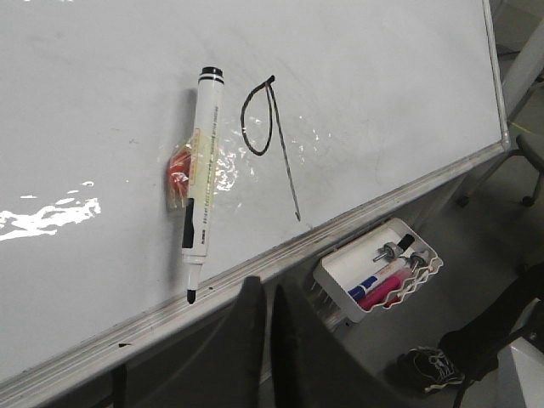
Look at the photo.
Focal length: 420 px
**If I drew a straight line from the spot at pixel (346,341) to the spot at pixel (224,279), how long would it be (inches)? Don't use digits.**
forty-four inches

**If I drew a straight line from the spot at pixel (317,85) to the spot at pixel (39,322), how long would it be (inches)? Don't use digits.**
ten inches

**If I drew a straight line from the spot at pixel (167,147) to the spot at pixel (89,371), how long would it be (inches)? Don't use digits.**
five inches

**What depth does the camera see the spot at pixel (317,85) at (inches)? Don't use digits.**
fourteen inches

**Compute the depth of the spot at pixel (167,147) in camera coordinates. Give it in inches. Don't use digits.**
ten inches

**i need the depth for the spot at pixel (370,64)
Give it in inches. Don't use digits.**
sixteen inches

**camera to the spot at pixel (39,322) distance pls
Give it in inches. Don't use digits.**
eight inches

